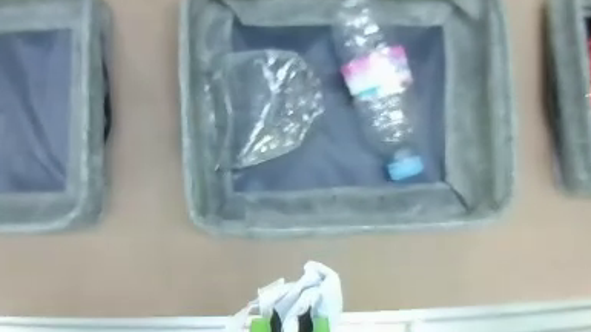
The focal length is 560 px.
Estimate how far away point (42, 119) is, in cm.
51.3
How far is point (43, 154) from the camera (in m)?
0.514
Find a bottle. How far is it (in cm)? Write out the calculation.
Pixel: (376, 71)
Endpoints: (353, 96), (412, 79)
Span in the image = sqrt((412 - 353)^2 + (96 - 79)^2) = 61 px
Physical span ≈ 5.5 cm
Depth = focal length * physical span / span in the image = 560 * 5.5 / 61 = 50.5 cm
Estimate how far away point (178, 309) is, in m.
0.532
